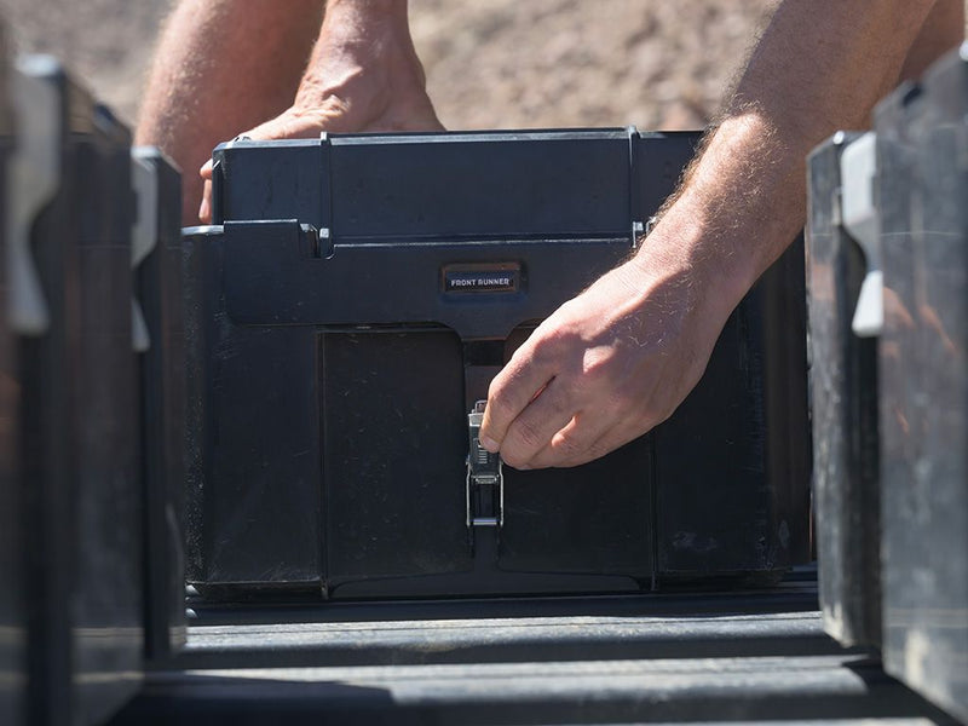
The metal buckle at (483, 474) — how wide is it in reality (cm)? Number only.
2.1
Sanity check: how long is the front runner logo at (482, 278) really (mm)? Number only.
46
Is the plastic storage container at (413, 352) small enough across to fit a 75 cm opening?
Yes.
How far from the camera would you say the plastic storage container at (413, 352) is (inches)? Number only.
51.7
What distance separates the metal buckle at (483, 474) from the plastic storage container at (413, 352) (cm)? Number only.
8.8
